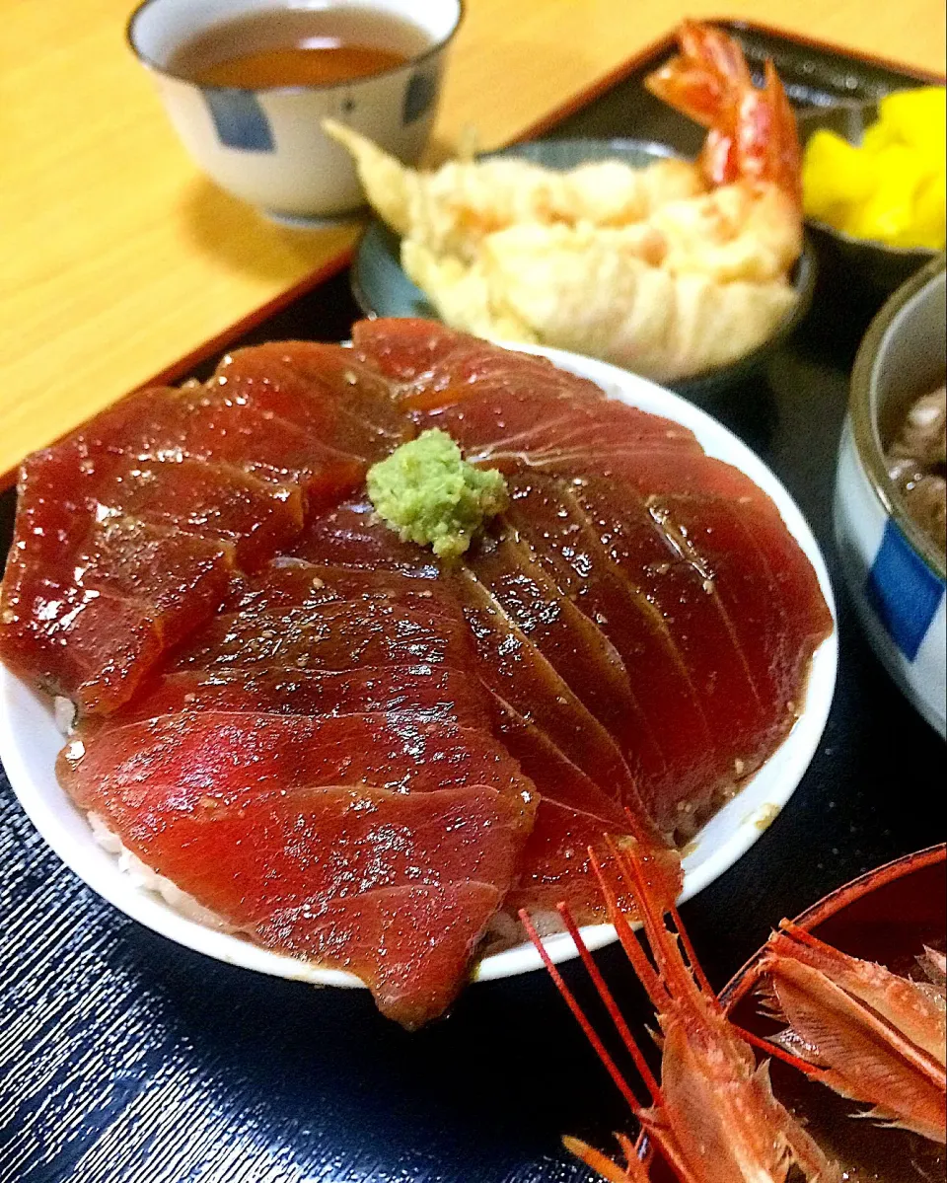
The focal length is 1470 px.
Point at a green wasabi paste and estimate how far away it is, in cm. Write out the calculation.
Position in the image: (435, 493)
Edges: (369, 470), (500, 512)
Span in the image = √((500 - 369)² + (512 - 470)²) = 138 px
Actual span ≈ 2.4 cm
Depth = focal length · actual span / span in the image = 1470 · 2.4 / 138 = 25.6 cm
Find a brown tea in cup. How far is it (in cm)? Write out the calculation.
Position in the image: (298, 47)
Edges: (168, 61), (428, 37)
Span in the image = √((428 - 168)² + (61 - 37)²) = 261 px
Actual span ≈ 6.8 cm
Depth = focal length · actual span / span in the image = 1470 · 6.8 / 261 = 38.3 cm
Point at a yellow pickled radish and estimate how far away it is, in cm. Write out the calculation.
Position in the image: (885, 173)
Edges: (834, 225), (946, 91)
Span in the image = √((946 - 834)² + (225 - 91)²) = 175 px
Actual span ≈ 4.3 cm
Depth = focal length · actual span / span in the image = 1470 · 4.3 / 175 = 36.1 cm
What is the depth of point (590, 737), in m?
0.243
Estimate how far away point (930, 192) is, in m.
0.352
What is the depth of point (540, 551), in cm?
25.8
